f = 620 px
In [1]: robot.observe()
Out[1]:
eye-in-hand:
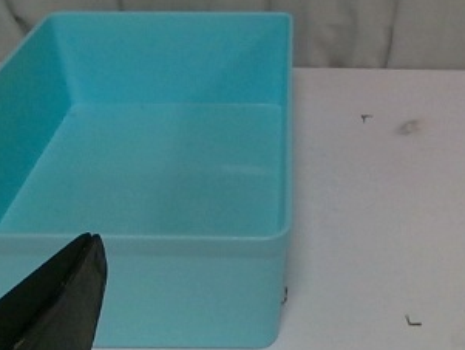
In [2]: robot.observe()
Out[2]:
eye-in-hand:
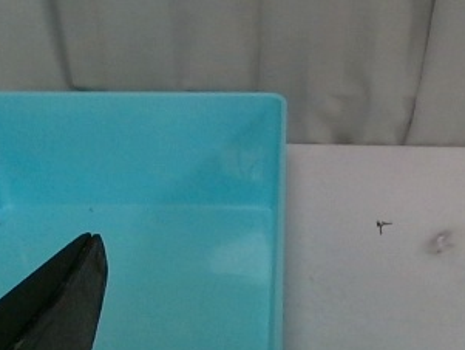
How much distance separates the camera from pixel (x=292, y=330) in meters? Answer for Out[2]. roughly 0.41 m
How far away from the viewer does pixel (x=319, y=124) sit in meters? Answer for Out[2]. roughly 0.55 m
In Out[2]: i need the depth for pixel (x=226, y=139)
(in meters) roughly 0.47 m
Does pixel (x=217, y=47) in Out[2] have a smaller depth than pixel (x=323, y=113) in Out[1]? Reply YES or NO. YES
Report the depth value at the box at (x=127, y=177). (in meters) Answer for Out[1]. roughly 0.54 m
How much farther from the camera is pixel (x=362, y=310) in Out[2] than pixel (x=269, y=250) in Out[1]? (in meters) 0.09 m
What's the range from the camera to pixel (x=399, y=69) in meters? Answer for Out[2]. roughly 0.50 m
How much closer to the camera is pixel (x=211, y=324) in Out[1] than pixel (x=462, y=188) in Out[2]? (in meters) 0.13 m
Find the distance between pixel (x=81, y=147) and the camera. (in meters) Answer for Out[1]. roughly 0.58 m
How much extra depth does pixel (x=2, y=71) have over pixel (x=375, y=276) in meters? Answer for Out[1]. roughly 0.07 m
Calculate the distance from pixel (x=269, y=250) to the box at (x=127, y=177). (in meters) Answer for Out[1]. roughly 0.24 m
